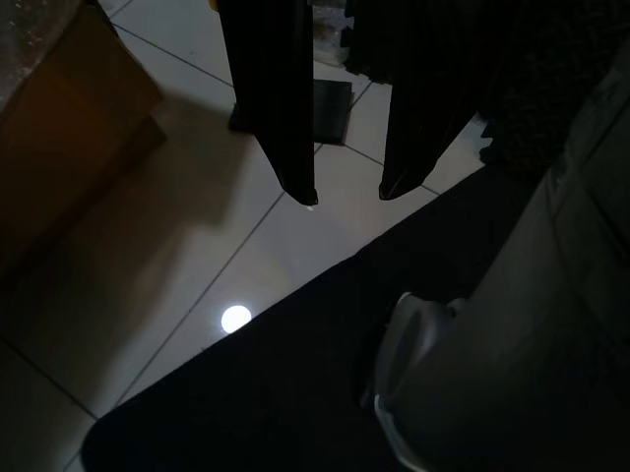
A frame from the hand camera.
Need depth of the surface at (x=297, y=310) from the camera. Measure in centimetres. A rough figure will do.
Maybe 55 cm.
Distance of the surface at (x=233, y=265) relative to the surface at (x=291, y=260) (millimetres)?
approx 90 mm
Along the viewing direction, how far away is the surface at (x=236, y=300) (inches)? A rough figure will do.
About 23 in.
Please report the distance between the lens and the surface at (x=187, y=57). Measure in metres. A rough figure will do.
0.77 m.
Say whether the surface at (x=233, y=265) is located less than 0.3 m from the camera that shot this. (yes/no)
No
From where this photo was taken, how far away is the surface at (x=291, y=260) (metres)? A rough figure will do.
I'd say 0.60 m.
